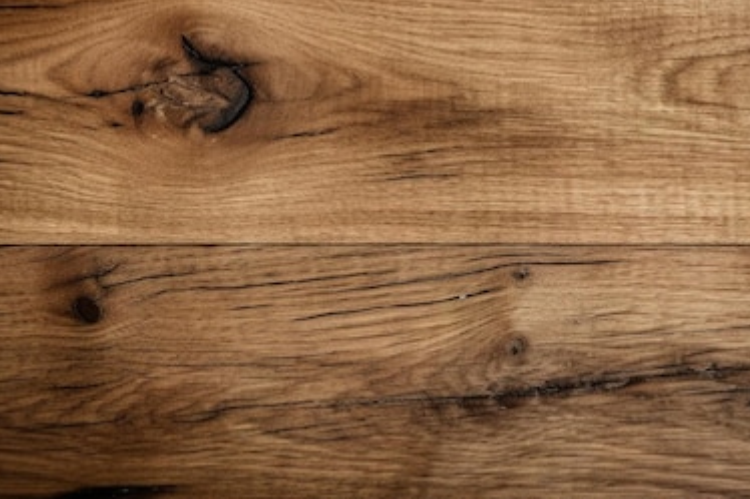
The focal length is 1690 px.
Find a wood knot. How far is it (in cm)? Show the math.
Location: (197, 93)
Endpoints: (131, 105), (251, 87)
Span in the image = sqrt((251 - 131)^2 + (105 - 87)^2) = 121 px
Physical span: about 6.3 cm
Depth = focal length * physical span / span in the image = 1690 * 6.3 / 121 = 88.0 cm
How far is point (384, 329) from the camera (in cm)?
87.1
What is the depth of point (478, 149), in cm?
87.3
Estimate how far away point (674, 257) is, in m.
0.870
